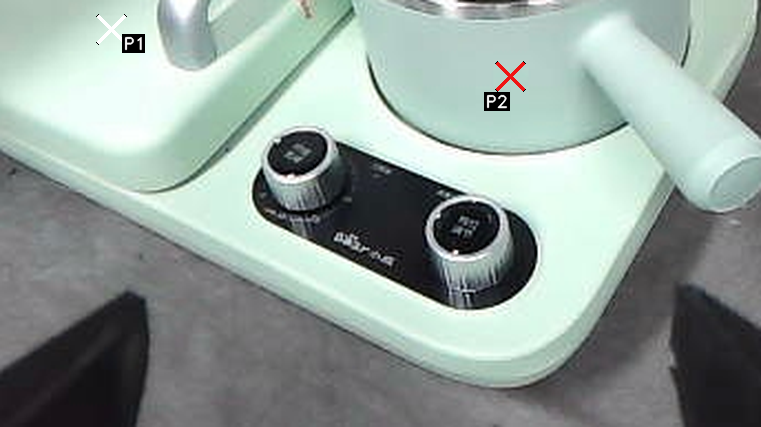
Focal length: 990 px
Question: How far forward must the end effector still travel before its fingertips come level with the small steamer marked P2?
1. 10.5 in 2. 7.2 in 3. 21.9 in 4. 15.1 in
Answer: 1

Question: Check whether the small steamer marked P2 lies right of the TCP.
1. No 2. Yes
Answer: 2

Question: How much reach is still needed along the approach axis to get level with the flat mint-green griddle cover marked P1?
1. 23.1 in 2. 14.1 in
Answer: 2

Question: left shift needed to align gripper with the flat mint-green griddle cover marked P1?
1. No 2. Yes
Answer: 2

